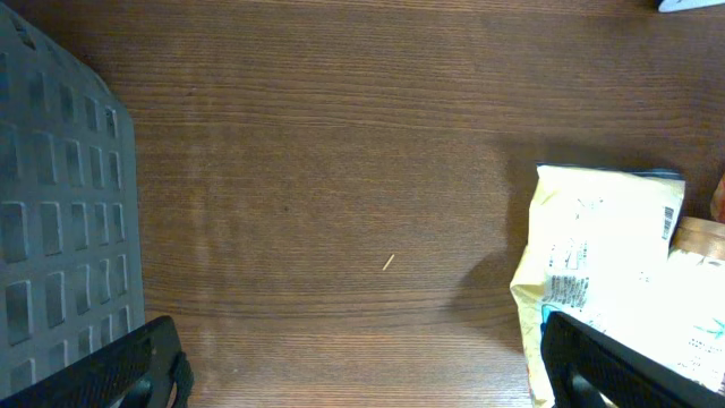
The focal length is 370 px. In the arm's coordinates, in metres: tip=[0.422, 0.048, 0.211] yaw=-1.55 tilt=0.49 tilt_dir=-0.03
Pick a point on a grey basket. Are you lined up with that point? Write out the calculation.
Grey basket: pixel (71, 289)
Spot straight below the gripper: (356, 252)
Error right in the picture ≈ -0.158 m
Error up in the picture ≈ -0.012 m
Picture right, in the arm's axes = (cos(yaw), sin(yaw)) = (cos(-1.55), sin(-1.55)) = (0.021, -1.000)
Picture up, in the arm's axes = (-sin(yaw), cos(yaw)) = (1.000, 0.021)
Move = error right * picture right + error up * picture up = -0.158 * (0.021, -1.000) + (-0.012) * (1.000, 0.021) = (-0.015, 0.158) m
Goal = tip + move = (0.422, 0.048) + (-0.015, 0.158) = (0.407, 0.206) m
Distance to move = sqrt((-0.015)^2 + 0.158^2) = 0.159 m
Lined up (within 0.02 m)? 0.159 >= 0.02, so no
